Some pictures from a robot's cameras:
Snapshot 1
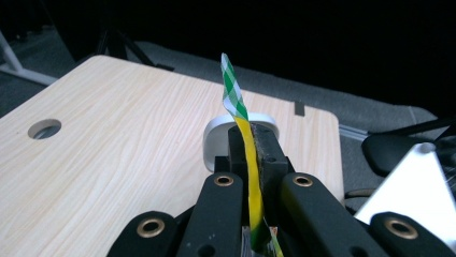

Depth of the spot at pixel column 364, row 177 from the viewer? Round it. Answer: From the viewpoint of this photo, the spot at pixel column 364, row 177 is 122 centimeters away.
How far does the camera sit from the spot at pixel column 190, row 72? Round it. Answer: The camera is separated from the spot at pixel column 190, row 72 by 168 centimeters.
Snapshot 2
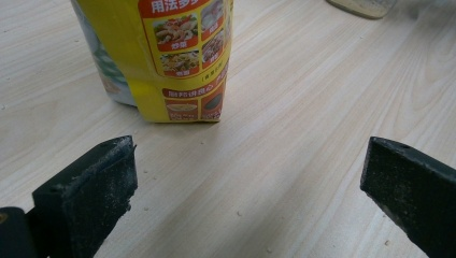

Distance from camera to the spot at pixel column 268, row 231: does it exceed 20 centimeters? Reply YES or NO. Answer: NO
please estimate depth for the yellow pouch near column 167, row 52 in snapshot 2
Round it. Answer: Along the camera's viewing axis, the yellow pouch near column 167, row 52 in snapshot 2 is 9 centimeters out.
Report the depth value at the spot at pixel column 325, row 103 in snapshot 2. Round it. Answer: The spot at pixel column 325, row 103 in snapshot 2 has a depth from the camera of 18 centimeters.
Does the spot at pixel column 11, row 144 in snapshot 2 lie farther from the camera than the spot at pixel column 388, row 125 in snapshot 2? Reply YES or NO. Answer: NO
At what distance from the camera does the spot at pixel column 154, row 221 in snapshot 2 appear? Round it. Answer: The z-distance from the camera to the spot at pixel column 154, row 221 in snapshot 2 is 12 centimeters.
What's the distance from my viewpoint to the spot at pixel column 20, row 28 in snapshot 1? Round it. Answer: The estimated depth of the spot at pixel column 20, row 28 in snapshot 1 from the camera is 185 centimeters.
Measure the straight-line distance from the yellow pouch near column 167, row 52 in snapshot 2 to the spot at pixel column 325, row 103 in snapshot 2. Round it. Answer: Taking depth into account, the yellow pouch near column 167, row 52 in snapshot 2 and the spot at pixel column 325, row 103 in snapshot 2 are 13 centimeters apart.
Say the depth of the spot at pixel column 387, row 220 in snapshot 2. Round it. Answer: The depth of the spot at pixel column 387, row 220 in snapshot 2 is 13 centimeters.
